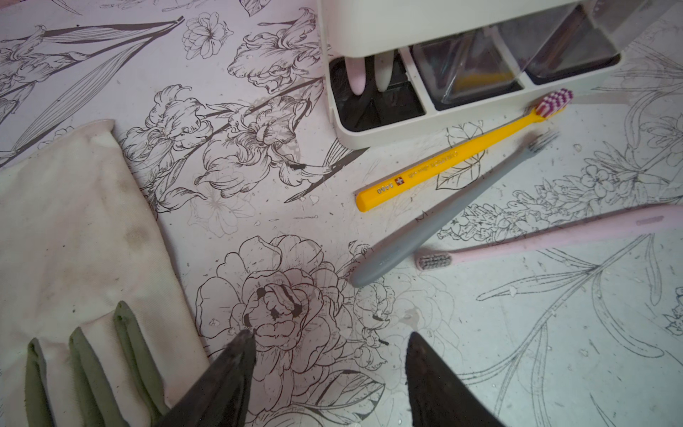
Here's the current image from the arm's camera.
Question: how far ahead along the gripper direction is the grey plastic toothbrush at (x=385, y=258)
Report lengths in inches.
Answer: Roughly 2.8 in ahead of the tips.

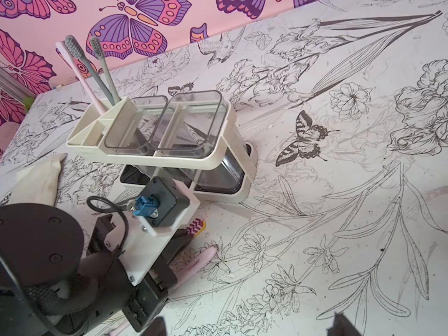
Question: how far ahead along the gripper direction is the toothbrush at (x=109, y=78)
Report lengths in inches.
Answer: Roughly 11.6 in ahead of the tips.

